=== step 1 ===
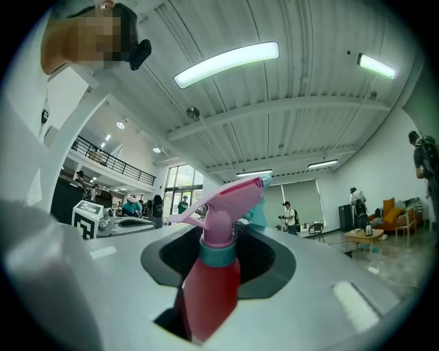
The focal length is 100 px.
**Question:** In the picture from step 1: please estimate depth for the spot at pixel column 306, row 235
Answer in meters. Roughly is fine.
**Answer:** 3.2 m

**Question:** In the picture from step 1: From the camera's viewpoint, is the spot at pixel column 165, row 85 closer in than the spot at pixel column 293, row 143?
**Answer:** Yes

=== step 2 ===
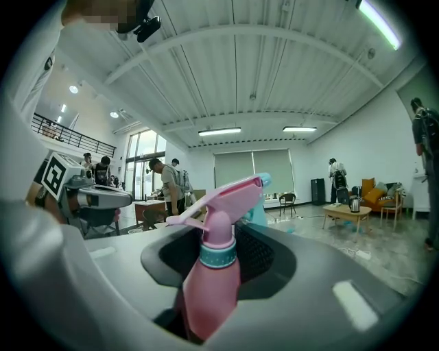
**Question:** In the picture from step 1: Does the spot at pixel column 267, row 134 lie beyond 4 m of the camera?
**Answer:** No

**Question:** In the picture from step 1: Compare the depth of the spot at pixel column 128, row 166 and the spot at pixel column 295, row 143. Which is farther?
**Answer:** The spot at pixel column 128, row 166

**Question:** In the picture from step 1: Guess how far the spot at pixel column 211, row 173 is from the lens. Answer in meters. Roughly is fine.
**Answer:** 3.8 m

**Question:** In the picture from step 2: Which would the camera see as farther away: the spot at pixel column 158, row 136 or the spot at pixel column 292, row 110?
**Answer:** The spot at pixel column 158, row 136

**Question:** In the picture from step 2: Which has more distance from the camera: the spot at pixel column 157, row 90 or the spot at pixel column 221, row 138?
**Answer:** The spot at pixel column 221, row 138

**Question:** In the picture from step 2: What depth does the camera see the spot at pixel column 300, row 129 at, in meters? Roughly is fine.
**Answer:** 2.5 m

